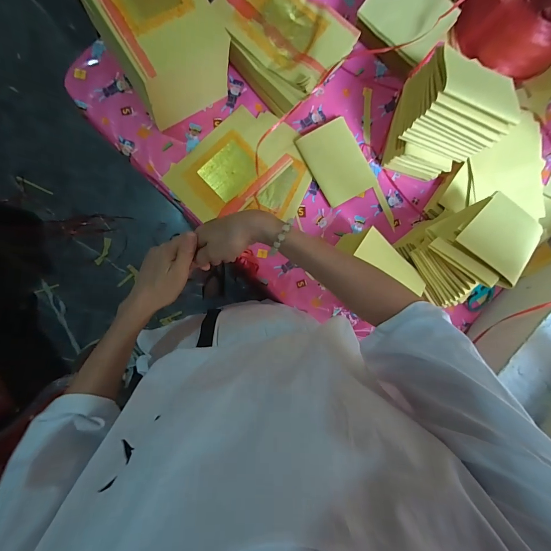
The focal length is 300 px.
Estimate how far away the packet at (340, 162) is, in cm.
65.7
